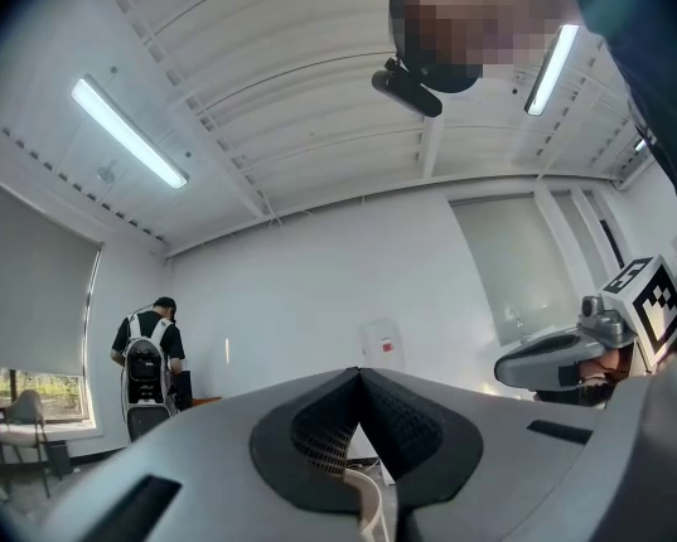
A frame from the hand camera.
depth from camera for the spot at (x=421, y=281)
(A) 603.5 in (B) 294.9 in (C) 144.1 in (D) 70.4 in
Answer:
D
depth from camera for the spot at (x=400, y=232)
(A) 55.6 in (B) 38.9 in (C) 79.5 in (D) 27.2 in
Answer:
C
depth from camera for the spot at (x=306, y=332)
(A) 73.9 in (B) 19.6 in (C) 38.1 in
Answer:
A
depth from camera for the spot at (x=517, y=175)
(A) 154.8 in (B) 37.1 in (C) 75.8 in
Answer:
C
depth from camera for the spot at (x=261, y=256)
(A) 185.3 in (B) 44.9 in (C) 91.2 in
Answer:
C
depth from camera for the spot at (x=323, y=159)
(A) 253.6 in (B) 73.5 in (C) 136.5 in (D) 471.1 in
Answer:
B
